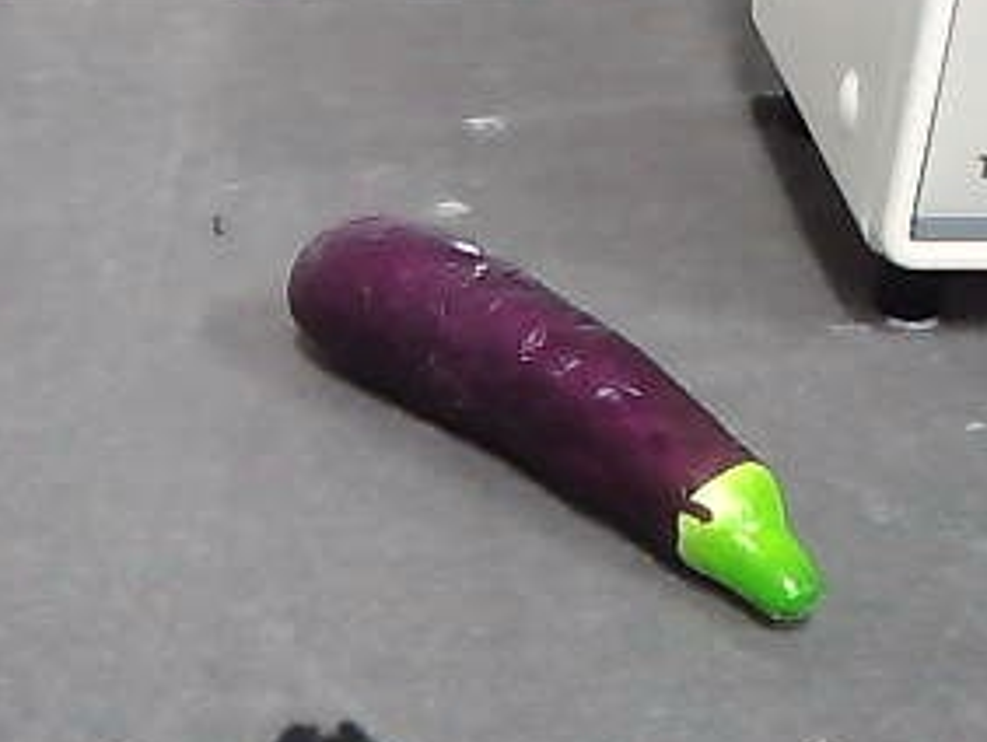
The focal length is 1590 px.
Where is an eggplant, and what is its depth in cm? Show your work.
Pixel: (407, 306)
Edge pixels: (533, 473), (614, 331)
Size in the image = √((614 - 533)² + (473 - 331)²) = 163 px
Actual size ≈ 3.8 cm
Distance = focal length × actual size / size in the image = 1590 × 3.8 / 163 = 37.1 cm
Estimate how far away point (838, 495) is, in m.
0.37
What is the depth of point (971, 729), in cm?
30.4
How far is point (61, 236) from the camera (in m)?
0.50
